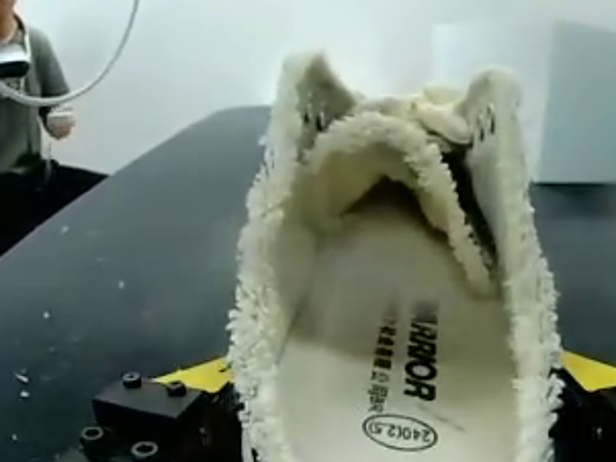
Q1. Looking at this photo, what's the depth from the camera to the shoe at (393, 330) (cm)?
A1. 11.8

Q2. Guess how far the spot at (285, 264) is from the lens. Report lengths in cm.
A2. 11.3

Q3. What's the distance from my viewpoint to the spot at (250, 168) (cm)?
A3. 38.2

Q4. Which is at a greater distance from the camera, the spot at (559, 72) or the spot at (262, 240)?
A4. spot at (559, 72)

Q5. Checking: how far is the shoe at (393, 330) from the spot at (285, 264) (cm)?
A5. 3.5

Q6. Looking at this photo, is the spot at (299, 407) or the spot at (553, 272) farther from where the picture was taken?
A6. spot at (553, 272)

